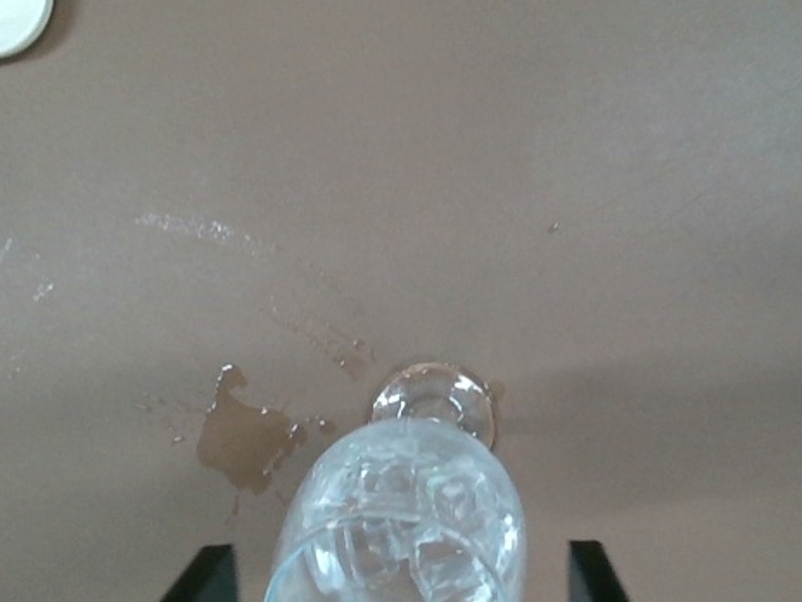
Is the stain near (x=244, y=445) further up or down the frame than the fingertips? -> In the frame, the stain near (x=244, y=445) appears further up.
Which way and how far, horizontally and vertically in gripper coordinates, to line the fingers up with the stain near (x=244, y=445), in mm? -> The gripper should go 98mm to the left and 32mm down.
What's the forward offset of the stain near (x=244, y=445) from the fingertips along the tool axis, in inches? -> 7.9in in the pointing direction.
